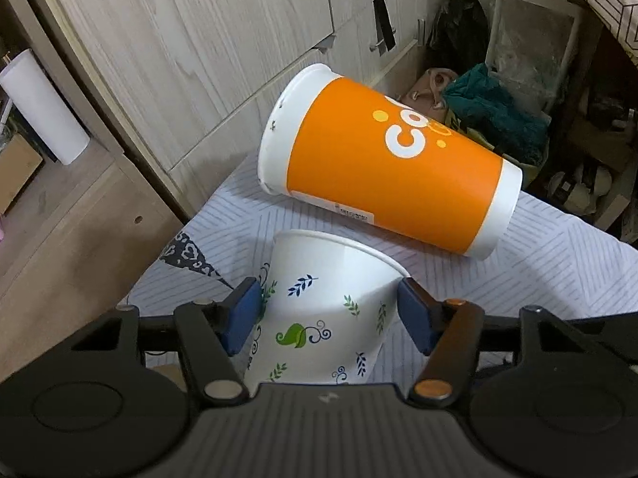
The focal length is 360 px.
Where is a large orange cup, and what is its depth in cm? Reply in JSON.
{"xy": [394, 165], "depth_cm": 17.5}
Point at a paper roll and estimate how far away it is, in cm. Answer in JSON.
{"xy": [43, 108], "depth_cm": 35.2}
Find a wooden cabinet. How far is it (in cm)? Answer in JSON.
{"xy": [207, 2], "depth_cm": 36.7}
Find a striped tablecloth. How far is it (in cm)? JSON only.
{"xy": [562, 261], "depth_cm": 19.5}
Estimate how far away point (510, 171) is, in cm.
17.0
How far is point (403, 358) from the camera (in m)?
0.179
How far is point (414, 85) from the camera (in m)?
1.000
